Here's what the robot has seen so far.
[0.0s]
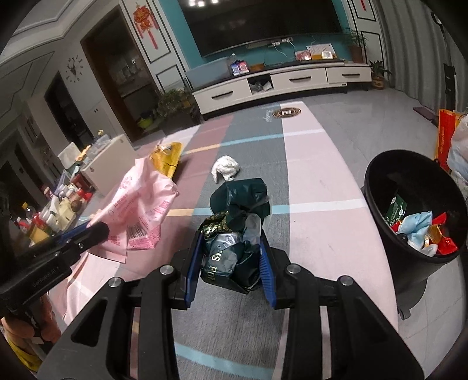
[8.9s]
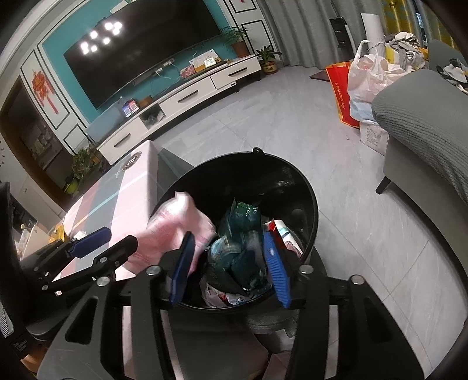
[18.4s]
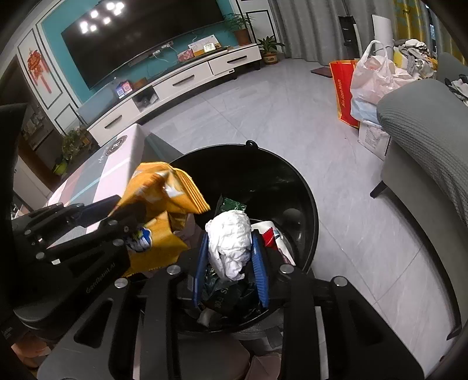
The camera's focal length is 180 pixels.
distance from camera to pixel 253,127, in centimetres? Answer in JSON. {"value_cm": 100.8}
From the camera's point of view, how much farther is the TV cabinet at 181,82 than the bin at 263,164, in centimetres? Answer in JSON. {"value_cm": 130.6}
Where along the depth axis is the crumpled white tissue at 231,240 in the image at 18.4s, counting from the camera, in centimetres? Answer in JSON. {"value_cm": 10.8}
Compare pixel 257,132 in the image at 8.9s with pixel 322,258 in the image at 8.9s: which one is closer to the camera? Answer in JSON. {"value": "pixel 322,258 in the image at 8.9s"}
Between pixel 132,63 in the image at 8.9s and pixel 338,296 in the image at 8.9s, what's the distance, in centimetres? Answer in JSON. {"value_cm": 223.6}
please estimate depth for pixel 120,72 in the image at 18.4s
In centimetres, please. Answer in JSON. {"value_cm": 136.2}
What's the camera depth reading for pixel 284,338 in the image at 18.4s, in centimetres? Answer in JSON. {"value_cm": 4.1}
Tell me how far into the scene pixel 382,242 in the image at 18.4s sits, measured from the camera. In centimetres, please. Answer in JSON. {"value_cm": 42.1}
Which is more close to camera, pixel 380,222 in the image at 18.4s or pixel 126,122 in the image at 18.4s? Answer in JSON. {"value": "pixel 380,222 in the image at 18.4s"}
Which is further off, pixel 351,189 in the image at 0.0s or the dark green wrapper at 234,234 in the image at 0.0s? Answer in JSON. {"value": "pixel 351,189 in the image at 0.0s"}
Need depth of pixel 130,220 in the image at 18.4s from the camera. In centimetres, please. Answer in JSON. {"value_cm": 11.9}
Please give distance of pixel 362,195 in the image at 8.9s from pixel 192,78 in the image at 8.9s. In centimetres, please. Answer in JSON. {"value_cm": 180.8}
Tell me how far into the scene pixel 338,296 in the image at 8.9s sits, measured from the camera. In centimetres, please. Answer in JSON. {"value_cm": 6.0}
